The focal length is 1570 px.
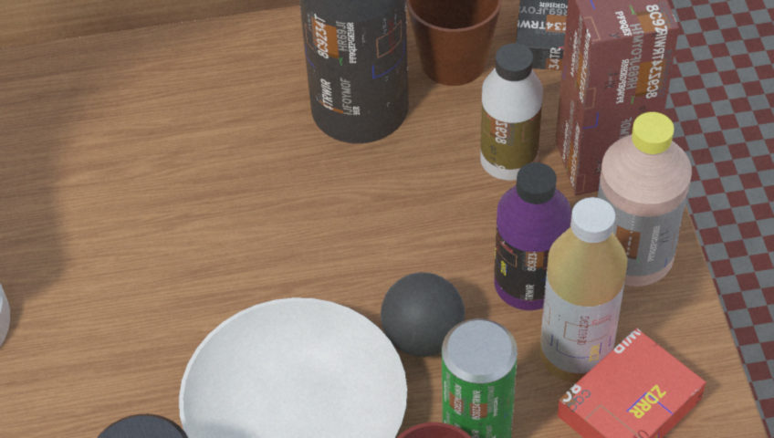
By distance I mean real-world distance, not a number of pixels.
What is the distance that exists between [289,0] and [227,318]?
53.7cm

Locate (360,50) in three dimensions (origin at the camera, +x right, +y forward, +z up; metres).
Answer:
(-0.021, 1.283, 0.138)

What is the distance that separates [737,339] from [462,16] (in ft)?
2.41

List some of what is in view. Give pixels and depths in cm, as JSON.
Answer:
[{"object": "box", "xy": [610, 78], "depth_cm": 122.2}]

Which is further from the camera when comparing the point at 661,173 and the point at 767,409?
the point at 767,409

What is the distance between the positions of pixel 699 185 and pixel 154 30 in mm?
914

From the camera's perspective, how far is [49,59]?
1.45 m

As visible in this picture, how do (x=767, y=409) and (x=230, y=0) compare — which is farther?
(x=767, y=409)

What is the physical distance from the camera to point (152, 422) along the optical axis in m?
1.10

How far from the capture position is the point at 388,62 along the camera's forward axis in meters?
1.31

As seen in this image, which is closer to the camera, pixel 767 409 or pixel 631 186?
pixel 631 186

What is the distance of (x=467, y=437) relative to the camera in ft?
3.67

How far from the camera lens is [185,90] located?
142.3 centimetres

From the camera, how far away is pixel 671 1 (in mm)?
2309

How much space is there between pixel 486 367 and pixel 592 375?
14.6 cm

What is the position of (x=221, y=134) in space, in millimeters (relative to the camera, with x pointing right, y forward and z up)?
(-147, 1392, 75)

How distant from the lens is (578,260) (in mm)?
1117

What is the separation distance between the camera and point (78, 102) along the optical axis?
1419mm
